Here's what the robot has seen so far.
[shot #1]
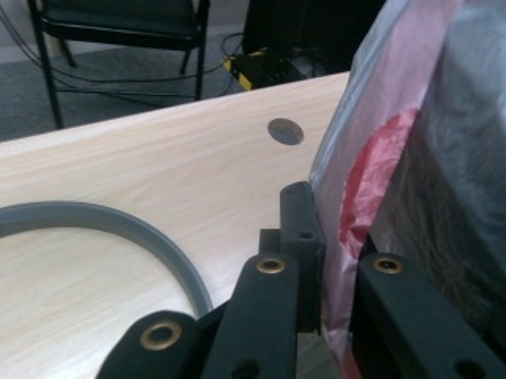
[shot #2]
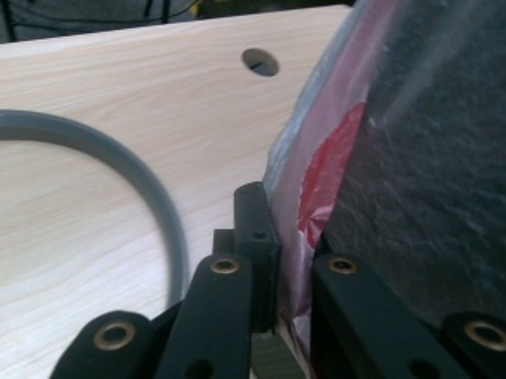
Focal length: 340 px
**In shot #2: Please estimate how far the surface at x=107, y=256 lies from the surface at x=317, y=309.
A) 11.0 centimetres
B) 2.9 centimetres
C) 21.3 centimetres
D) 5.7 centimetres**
C) 21.3 centimetres

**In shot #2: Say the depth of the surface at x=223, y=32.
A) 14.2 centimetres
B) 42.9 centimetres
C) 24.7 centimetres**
B) 42.9 centimetres

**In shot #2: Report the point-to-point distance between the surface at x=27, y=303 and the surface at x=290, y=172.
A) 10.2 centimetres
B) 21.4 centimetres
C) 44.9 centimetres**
B) 21.4 centimetres

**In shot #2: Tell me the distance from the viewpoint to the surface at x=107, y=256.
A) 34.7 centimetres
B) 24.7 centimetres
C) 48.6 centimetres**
B) 24.7 centimetres

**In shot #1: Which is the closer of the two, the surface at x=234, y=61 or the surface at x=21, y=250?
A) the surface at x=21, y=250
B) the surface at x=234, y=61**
A) the surface at x=21, y=250

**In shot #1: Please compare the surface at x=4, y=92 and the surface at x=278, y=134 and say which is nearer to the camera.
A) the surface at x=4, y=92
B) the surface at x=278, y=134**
B) the surface at x=278, y=134

